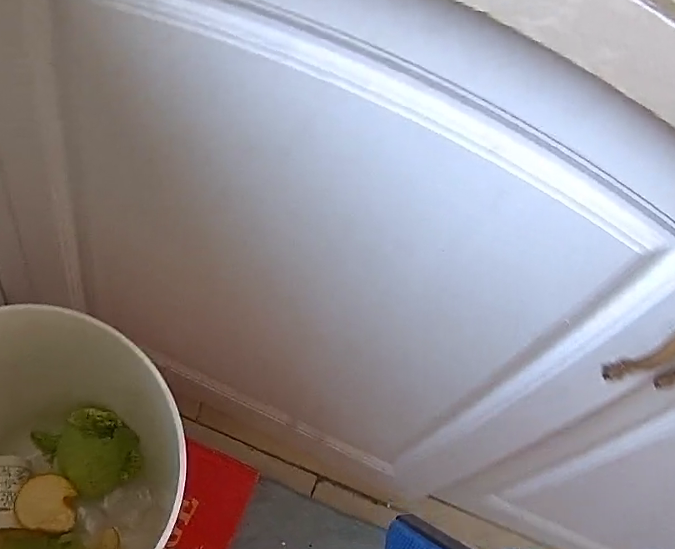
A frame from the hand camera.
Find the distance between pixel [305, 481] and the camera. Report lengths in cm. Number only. 89.7
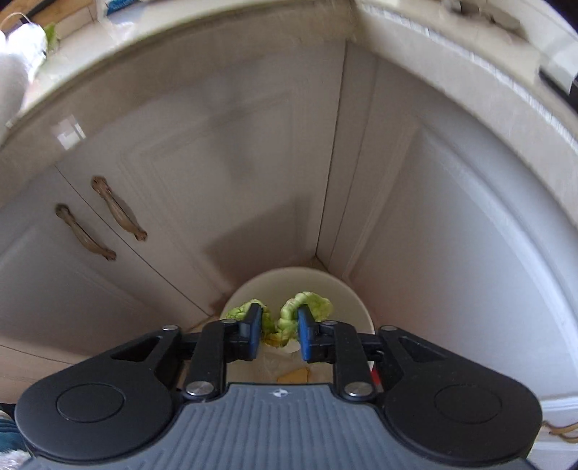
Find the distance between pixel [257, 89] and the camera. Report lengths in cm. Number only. 27.7
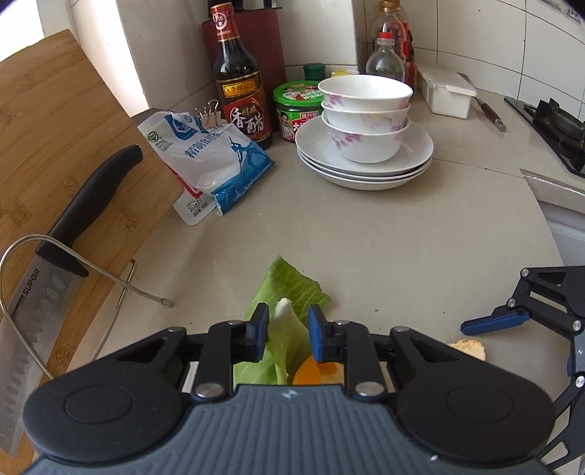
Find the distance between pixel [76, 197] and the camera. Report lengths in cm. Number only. 16.2
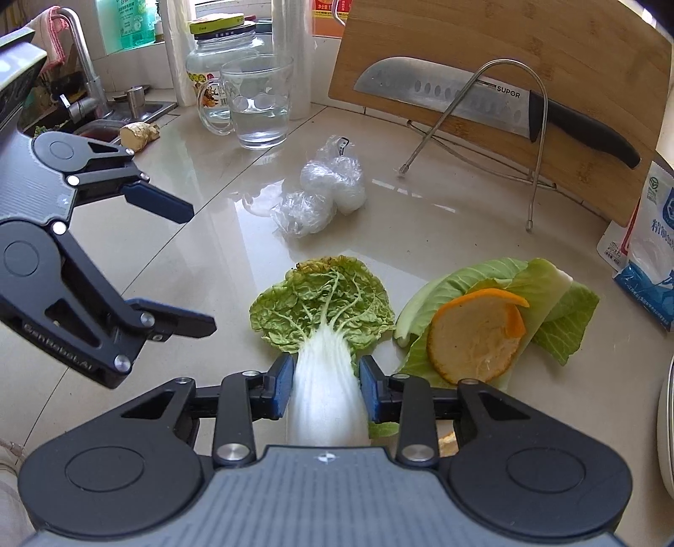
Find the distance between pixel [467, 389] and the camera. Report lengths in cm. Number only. 8.3
